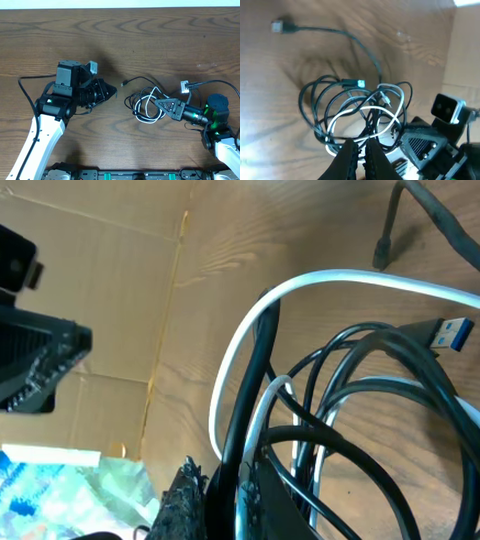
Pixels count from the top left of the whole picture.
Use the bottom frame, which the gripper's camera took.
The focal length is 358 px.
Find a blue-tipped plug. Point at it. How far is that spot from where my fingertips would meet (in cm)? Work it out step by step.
Where the fingertips would meet: pixel (212, 493), depth ≈ 9.5 cm
Blue-tipped plug: pixel (454, 331), depth ≈ 19.2 cm
Ahead = object depth - fingertip depth = 19.2 - 9.5 = 9.7 cm
Right of the fingertips ≈ 13.1 cm
Down from the fingertips ≈ -5.1 cm
Total distance = √(ahead² + right² + down²) = √(9.7² + 13.1² + (-5.1)²) = 17.1 cm
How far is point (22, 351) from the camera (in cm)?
20.8
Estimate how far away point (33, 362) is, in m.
0.205
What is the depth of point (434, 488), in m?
0.191
